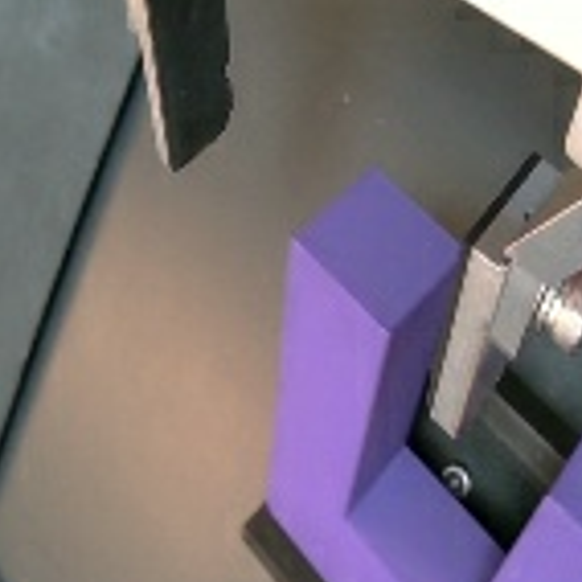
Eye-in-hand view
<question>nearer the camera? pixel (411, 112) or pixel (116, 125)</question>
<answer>Pixel (411, 112) is closer to the camera.</answer>
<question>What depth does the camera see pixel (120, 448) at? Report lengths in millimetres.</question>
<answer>Maybe 299 mm.</answer>
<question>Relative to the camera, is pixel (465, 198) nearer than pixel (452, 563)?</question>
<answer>No</answer>
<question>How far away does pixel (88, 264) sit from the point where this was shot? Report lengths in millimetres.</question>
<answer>Approximately 313 mm.</answer>
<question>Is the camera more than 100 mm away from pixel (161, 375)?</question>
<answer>Yes</answer>
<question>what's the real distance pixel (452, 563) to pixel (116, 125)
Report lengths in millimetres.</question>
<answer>My estimate is 214 mm.</answer>
